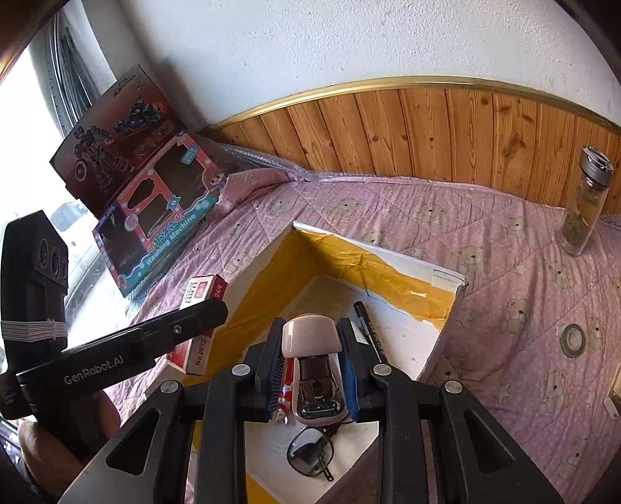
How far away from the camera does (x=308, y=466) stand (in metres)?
0.203

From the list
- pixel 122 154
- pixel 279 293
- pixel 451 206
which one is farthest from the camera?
pixel 122 154

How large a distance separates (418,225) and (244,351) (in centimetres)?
35.3

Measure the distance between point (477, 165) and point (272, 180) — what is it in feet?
1.721

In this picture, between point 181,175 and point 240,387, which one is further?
point 181,175

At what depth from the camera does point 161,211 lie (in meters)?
0.598

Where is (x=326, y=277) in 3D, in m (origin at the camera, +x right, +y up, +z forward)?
(0.025, -0.024, 0.381)

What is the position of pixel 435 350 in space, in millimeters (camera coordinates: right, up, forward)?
(94, -66, 153)

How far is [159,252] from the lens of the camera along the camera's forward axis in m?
0.584

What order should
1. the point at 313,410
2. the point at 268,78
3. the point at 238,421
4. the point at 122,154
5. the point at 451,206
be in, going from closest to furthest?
the point at 238,421, the point at 313,410, the point at 451,206, the point at 268,78, the point at 122,154

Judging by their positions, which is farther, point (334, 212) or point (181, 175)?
point (181, 175)

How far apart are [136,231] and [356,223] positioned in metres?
0.635

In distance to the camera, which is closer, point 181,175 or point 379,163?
point 379,163

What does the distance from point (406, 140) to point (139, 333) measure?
0.519 m

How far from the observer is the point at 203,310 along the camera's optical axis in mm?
136

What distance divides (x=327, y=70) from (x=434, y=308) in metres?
0.477

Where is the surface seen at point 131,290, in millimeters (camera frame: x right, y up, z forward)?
(-525, -82, 556)

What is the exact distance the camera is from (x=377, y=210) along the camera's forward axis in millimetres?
452

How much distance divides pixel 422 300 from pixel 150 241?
0.695 meters

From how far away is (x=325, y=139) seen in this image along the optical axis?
0.519 metres

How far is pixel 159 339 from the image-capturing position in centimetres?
9.8

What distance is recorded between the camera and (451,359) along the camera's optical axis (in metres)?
0.237

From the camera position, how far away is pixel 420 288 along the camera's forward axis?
0.756 ft
